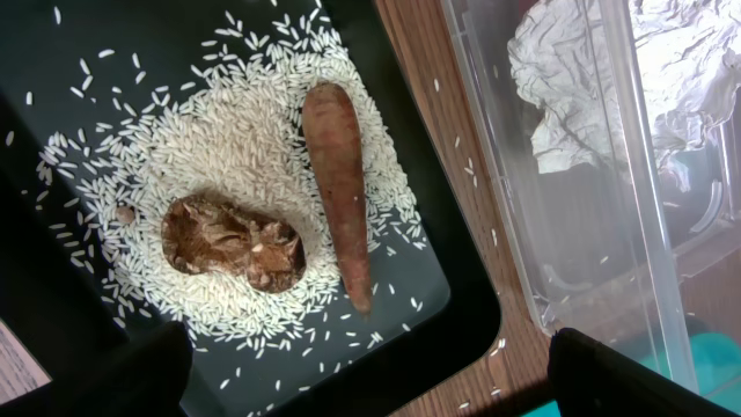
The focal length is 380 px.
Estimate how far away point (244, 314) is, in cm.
20.2
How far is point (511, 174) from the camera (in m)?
0.226
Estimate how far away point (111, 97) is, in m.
0.172
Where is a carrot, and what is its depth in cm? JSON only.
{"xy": [330, 121], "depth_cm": 17.3}
